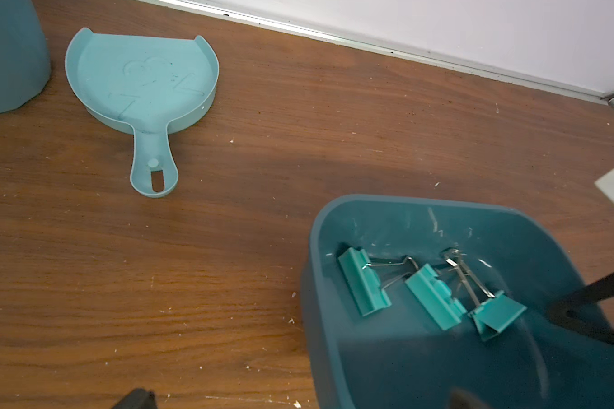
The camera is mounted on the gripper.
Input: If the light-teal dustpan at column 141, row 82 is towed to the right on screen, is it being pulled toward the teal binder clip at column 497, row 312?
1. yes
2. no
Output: 1. yes
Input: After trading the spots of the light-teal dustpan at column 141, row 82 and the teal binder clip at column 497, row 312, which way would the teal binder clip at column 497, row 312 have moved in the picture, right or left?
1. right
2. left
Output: 2. left
